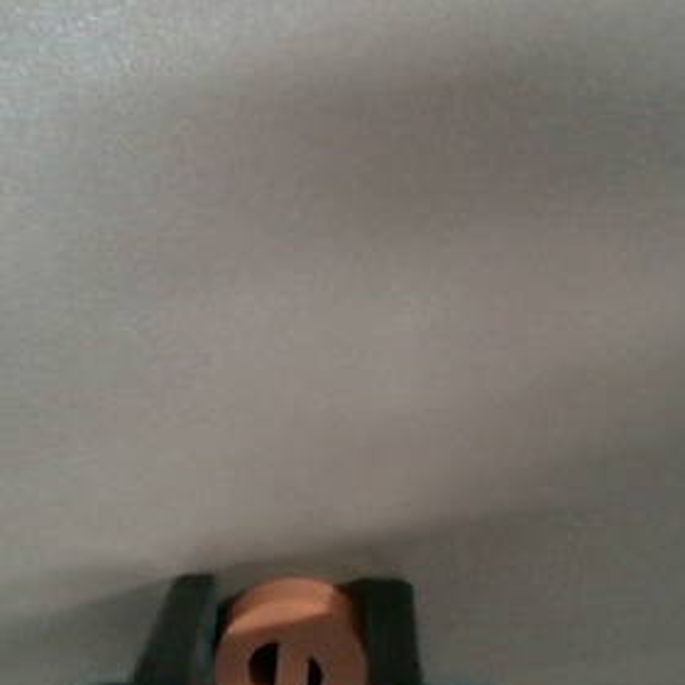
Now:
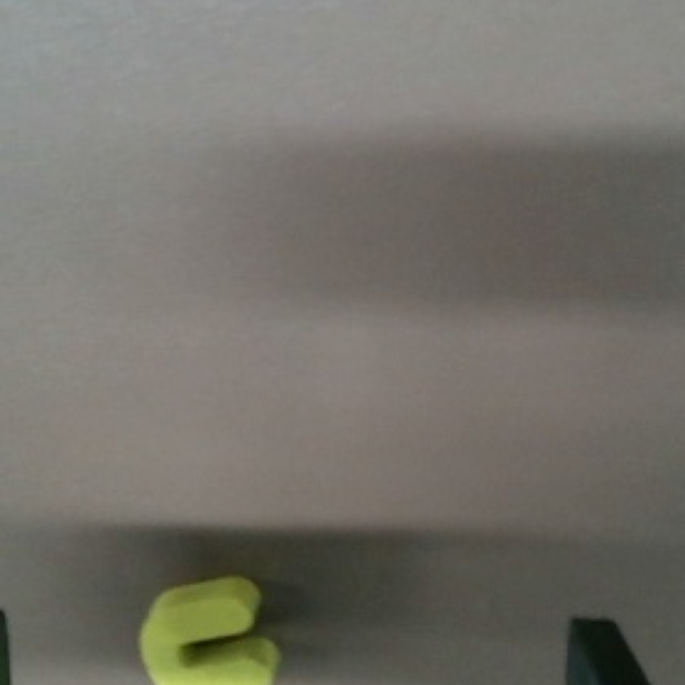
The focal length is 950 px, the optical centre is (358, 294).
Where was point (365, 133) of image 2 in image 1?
out of view
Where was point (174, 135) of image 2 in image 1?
out of view
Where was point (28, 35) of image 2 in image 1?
out of view
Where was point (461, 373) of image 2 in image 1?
out of view
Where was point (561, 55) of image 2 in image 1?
out of view
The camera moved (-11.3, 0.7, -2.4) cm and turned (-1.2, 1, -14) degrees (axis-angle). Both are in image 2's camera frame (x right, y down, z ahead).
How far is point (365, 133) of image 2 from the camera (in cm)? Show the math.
Match in image 1: out of view, so can't triangulate
Estimated depth ≈ 16.7 cm
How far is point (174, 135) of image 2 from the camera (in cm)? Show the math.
Match in image 1: out of view, so can't triangulate
Estimated depth ≈ 16.8 cm
